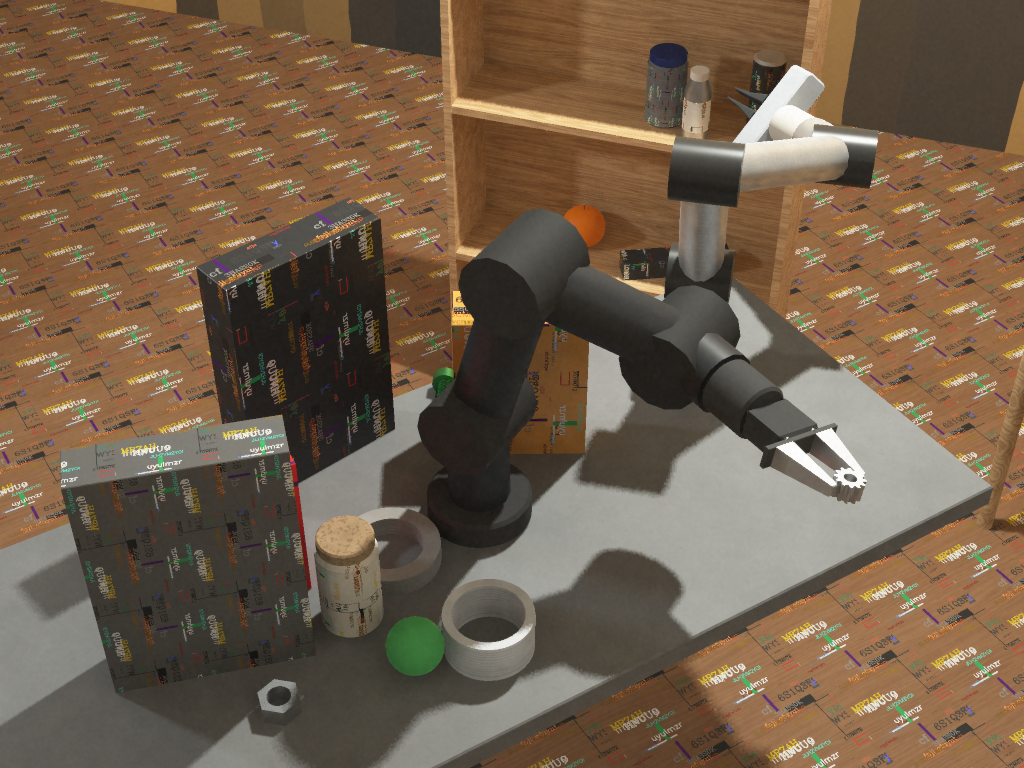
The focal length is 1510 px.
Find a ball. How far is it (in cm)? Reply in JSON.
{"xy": [415, 646], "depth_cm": 149.4}
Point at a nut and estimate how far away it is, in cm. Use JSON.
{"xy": [275, 694], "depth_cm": 150.3}
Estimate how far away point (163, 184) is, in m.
3.510
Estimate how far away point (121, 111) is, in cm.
377.0
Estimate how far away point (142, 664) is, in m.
1.498
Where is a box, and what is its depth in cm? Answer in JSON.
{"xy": [191, 551], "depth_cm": 141.7}
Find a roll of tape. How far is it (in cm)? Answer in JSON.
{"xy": [489, 654], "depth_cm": 150.0}
